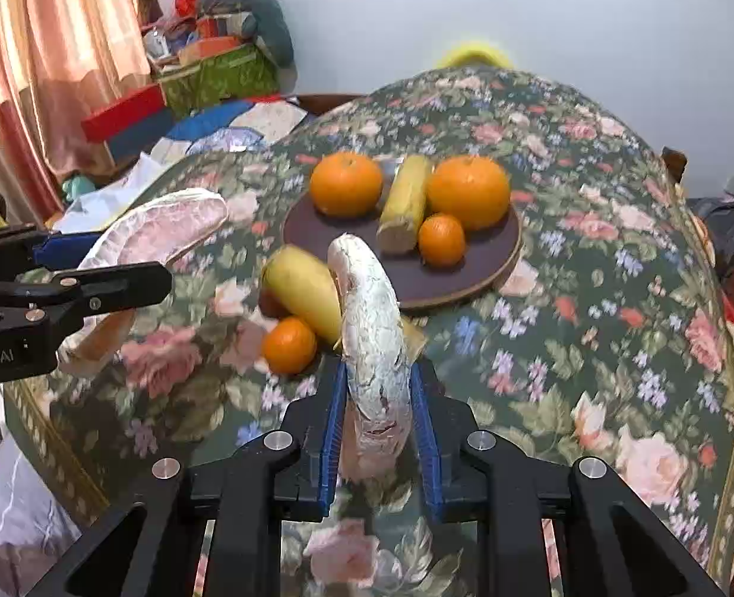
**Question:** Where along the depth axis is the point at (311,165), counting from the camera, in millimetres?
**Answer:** about 389 millimetres

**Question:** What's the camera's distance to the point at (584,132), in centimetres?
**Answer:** about 45.6 centimetres

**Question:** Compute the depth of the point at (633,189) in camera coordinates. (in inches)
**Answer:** about 14.4 inches

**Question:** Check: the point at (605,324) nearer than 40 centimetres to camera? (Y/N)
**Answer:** Y

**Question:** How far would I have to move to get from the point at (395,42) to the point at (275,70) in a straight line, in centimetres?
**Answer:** about 64.8 centimetres

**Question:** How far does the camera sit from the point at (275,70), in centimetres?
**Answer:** about 155.0 centimetres

